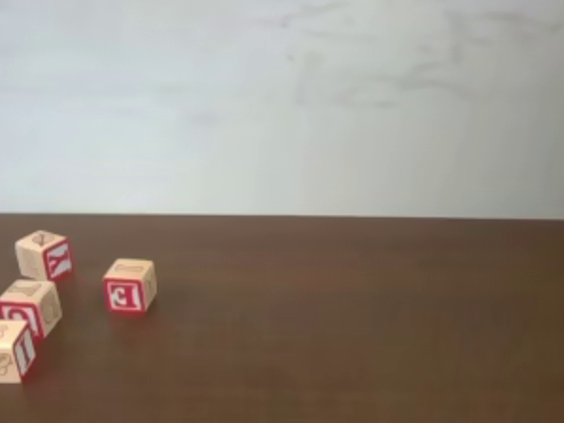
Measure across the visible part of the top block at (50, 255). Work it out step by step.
Physical size ≈ 4.1 cm
Opposite edges: (17, 255), (70, 255)
Size in pixels = 70 - 17 = 53 px
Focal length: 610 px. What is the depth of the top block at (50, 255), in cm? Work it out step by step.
Depth = focal length · physical size / size in pixels = 610 · 4.1 / 53 = 47.2 cm
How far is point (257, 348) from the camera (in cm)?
42.6
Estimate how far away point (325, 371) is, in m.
0.405
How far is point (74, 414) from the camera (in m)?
0.365
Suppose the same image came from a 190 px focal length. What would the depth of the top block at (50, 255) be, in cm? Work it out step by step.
Depth = focal length · physical size / size in pixels = 190 · 4.1 / 53 = 14.7 cm
